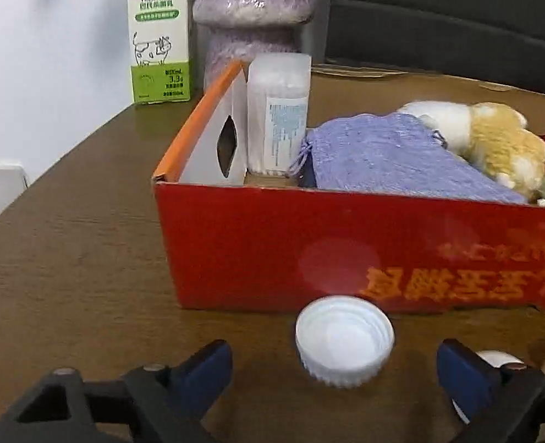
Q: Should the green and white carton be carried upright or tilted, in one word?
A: Upright
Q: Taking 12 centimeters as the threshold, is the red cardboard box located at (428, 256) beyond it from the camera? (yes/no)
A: Yes.
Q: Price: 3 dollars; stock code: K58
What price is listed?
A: 3 dollars
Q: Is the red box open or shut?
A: The red box is open at the top.
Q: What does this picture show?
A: A dark gripper reaches toward a white cap on a brown table, in front of a red box holding a cloth, a bottle and a soft toy, with a green and white carton behind.
